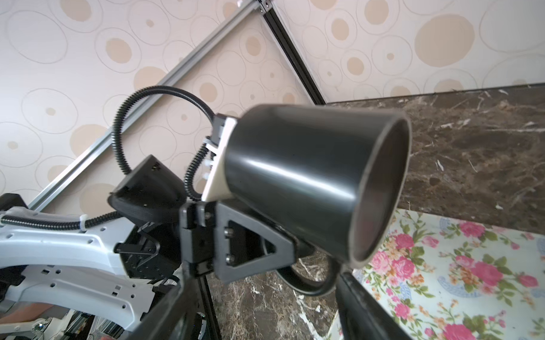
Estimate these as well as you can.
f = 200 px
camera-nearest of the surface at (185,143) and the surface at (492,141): the surface at (492,141)
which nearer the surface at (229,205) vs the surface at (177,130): the surface at (229,205)
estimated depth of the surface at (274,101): 786 millimetres
